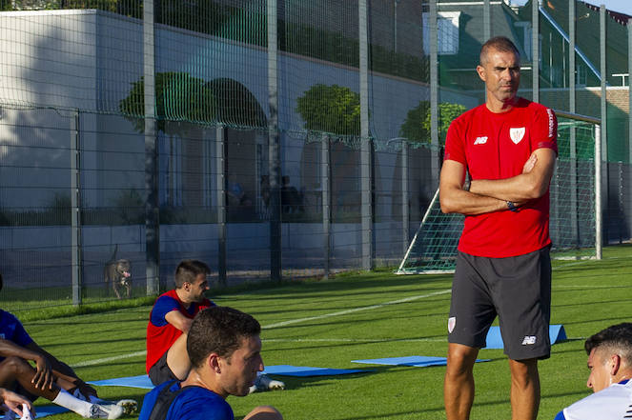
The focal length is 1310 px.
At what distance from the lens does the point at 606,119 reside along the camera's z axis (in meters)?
39.5

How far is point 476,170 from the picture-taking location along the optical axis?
6761 mm

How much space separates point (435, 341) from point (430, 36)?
652 inches

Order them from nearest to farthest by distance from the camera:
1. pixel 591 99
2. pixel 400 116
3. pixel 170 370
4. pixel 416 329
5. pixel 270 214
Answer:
pixel 170 370 → pixel 416 329 → pixel 270 214 → pixel 400 116 → pixel 591 99

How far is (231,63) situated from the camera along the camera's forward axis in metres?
20.7

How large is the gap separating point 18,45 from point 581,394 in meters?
10.2

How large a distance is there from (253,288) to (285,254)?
1.37 meters

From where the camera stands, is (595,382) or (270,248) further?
(270,248)

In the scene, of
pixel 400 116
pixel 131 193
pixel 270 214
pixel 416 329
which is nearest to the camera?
pixel 416 329

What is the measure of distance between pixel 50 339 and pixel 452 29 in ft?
59.0

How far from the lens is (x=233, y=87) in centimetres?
2087

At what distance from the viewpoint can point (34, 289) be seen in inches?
677

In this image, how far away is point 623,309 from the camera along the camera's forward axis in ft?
55.9

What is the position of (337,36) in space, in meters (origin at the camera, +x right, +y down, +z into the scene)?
(0.41, -3.23, 24.50)

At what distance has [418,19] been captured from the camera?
2881 cm

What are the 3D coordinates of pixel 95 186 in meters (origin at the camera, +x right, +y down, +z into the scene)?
(-2.99, -0.32, 18.13)

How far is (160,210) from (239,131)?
247cm

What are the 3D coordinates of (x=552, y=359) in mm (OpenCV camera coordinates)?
(2148, 1362, 11801)

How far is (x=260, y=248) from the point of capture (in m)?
21.9

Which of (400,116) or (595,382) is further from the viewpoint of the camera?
(400,116)

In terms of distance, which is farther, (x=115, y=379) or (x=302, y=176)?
(x=302, y=176)

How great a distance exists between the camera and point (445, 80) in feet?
98.0

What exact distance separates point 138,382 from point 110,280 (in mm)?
7828
